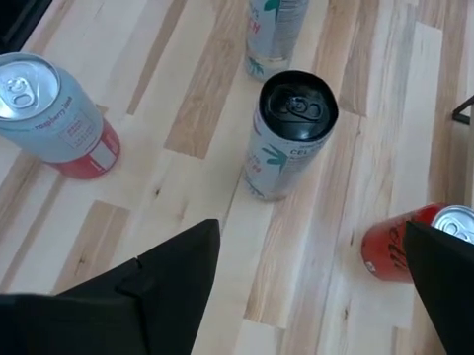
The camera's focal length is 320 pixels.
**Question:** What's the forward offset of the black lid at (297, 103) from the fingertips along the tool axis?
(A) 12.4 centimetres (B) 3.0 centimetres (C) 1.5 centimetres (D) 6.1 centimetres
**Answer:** A

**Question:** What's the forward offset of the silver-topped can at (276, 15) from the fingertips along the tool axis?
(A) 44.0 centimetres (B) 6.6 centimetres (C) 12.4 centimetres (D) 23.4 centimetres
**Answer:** D

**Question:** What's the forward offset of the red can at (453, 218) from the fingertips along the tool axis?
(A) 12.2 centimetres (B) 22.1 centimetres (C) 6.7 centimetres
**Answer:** A

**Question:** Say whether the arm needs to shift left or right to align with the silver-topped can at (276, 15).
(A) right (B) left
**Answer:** B

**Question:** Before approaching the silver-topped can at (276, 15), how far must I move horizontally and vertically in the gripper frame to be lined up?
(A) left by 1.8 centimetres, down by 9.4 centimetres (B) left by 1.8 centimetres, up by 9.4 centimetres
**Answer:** B

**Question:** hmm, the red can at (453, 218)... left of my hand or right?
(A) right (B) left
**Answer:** A

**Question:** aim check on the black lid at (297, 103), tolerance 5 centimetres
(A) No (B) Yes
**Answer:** B

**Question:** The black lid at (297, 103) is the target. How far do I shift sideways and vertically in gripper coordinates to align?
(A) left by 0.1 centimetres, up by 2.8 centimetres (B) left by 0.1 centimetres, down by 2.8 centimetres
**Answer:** A

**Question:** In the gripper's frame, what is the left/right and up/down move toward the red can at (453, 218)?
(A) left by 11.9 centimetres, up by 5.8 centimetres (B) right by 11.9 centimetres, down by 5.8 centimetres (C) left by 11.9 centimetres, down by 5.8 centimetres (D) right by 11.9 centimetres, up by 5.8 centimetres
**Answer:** B

